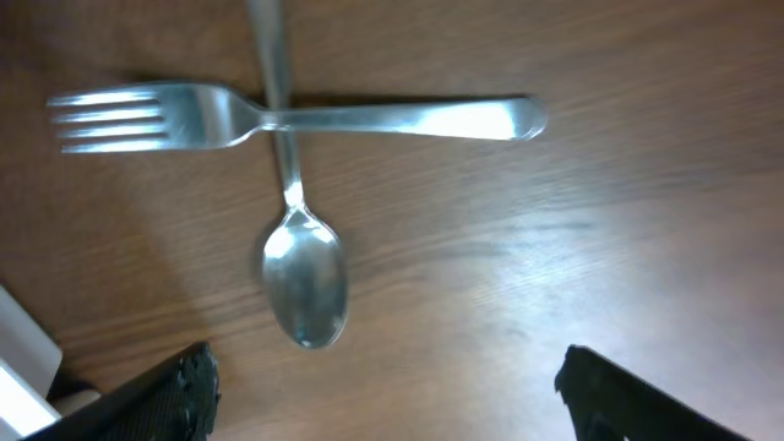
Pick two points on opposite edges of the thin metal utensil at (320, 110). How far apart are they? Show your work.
True size ≈ 20.1 cm
Edges: (53, 119), (538, 104)
Size in the image = √((538 − 53)² + (119 − 104)²) = 485 px
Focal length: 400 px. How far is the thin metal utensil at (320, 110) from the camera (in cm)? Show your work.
Depth = focal length × true size / size in the image = 400 × 20.1 / 485 = 16.6 cm
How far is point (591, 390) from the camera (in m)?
0.082
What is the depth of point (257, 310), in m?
0.206
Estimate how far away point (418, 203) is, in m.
0.192
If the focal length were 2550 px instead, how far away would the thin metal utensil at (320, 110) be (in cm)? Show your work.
Depth = focal length × true size / size in the image = 2550 × 20.1 / 485 = 105.7 cm
